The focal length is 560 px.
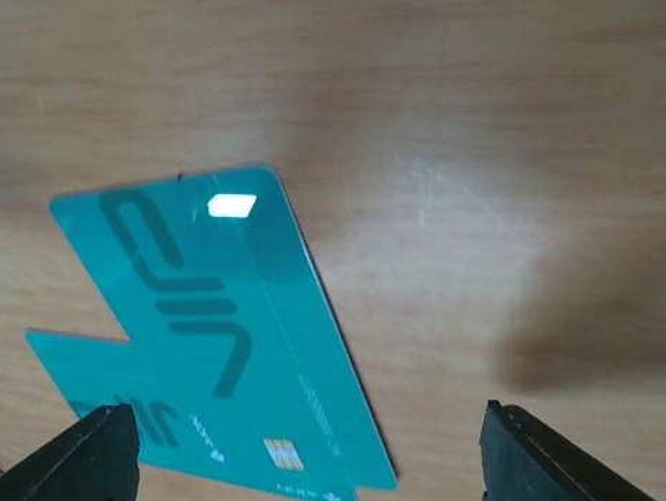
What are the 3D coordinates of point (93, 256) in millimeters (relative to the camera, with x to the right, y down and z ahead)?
(-51, 1, 117)

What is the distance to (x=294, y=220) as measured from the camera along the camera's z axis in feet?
0.309

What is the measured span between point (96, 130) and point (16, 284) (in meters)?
0.060

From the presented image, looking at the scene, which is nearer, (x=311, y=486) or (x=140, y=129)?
(x=140, y=129)

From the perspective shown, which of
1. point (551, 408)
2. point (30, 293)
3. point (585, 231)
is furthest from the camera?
point (30, 293)

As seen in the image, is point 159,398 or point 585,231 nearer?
point 585,231

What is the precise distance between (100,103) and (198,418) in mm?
85

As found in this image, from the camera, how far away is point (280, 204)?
93 mm

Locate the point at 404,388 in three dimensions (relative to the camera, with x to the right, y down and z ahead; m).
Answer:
(0.014, 0.027, 0.112)

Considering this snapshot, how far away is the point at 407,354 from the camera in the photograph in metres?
0.105

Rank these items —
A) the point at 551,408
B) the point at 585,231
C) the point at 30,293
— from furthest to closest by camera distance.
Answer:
the point at 30,293 → the point at 551,408 → the point at 585,231

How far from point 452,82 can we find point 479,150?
10mm

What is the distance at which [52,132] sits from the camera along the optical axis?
0.099 m

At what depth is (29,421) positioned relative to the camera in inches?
7.09

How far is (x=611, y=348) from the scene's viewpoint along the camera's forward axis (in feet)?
0.297

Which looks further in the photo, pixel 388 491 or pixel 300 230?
pixel 388 491

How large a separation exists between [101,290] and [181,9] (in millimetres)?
70

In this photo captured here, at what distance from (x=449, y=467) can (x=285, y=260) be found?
60 millimetres

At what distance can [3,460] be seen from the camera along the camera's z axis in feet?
0.690

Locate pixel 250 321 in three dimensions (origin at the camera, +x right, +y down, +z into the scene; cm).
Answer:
(-1.7, 1.4, 11.4)

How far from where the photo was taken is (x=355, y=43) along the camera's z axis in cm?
7.3

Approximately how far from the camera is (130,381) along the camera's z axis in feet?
0.470

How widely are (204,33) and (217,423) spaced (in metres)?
0.098
